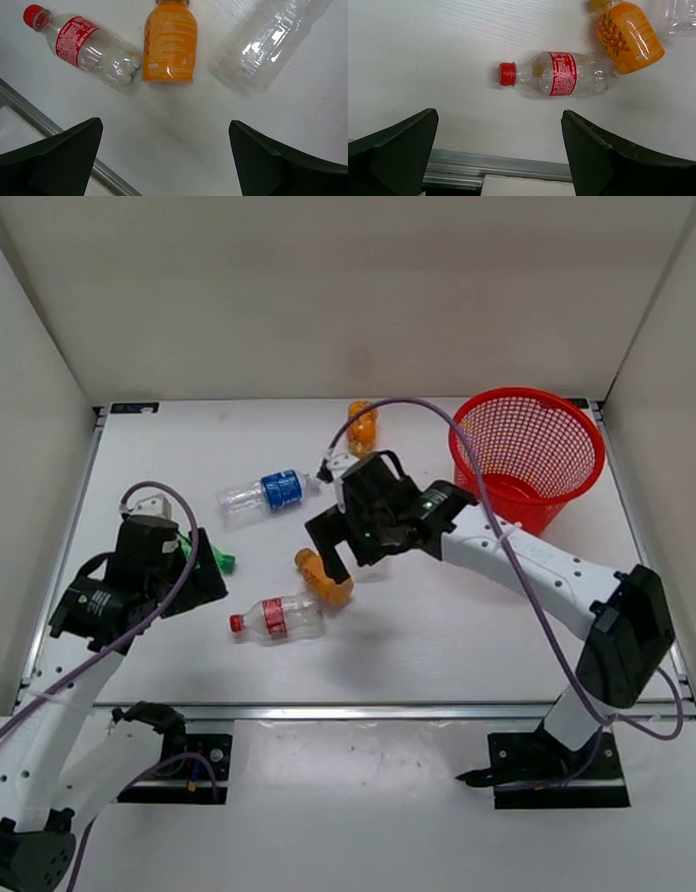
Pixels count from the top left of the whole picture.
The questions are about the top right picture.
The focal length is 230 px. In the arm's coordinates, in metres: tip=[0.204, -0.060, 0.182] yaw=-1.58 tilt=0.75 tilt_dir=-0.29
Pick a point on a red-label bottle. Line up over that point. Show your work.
Red-label bottle: at (560, 73)
Where the gripper would land: (473, 80)
Gap right in the image ≈ 0.101 m
Gap up in the image ≈ 0.012 m
Image right, in the arm's axes = (cos(yaw), sin(yaw)) = (cos(-1.58), sin(-1.58)) = (-0.009, -1.000)
Image up, in the arm's axes = (-sin(yaw), cos(yaw)) = (1.000, -0.009)
Move = gap right × image right + gap up × image up = 0.101 × (-0.009, -1.000) + 0.012 × (1.000, -0.009) = (0.011, -0.101) m
Target = tip + move = (0.204, -0.060) + (0.011, -0.101) = (0.215, -0.161) m
Distance to move = √(0.011² + (-0.101)²) = 0.102 m
Lined up before moving (within 0.02 m)? 0.102 ≥ 0.02, so no
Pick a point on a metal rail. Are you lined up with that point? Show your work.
Metal rail: at (498, 164)
Where the gripper would land: (473, 80)
Gap right in the image ≈ 0.038 m
Gap up in the image ≈ -0.135 m
Image right, in the arm's axes = (cos(yaw), sin(yaw)) = (cos(-1.58), sin(-1.58)) = (-0.009, -1.000)
Image up, in the arm's axes = (-sin(yaw), cos(yaw)) = (1.000, -0.009)
Move = gap right × image right + gap up × image up = 0.038 × (-0.009, -1.000) + (-0.135) × (1.000, -0.009) = (-0.135, -0.037) m
Target = tip + move = (0.204, -0.060) + (-0.135, -0.037) = (0.069, -0.097) m
Distance to move = √((-0.135)² + (-0.037)²) = 0.140 m
Lined up (within 0.02 m)? 0.140 ≥ 0.02, so no
